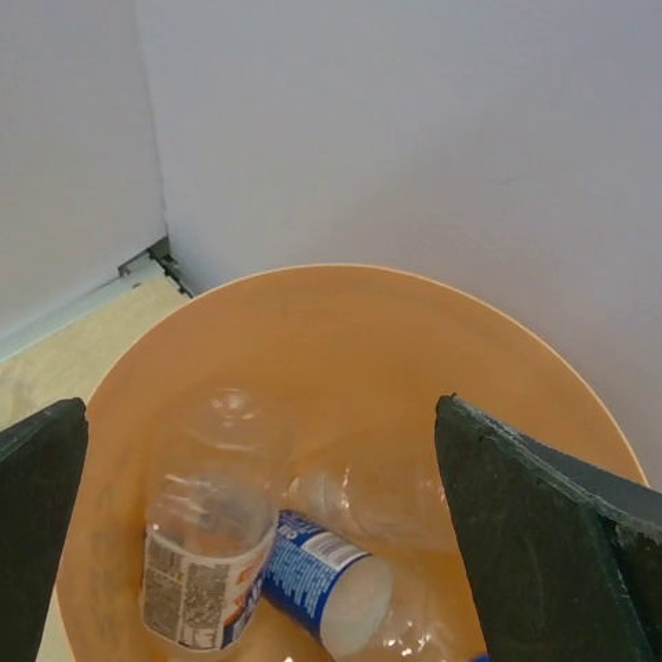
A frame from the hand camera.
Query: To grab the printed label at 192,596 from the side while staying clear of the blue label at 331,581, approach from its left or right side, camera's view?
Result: left
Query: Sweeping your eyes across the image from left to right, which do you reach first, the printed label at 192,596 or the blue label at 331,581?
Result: the printed label
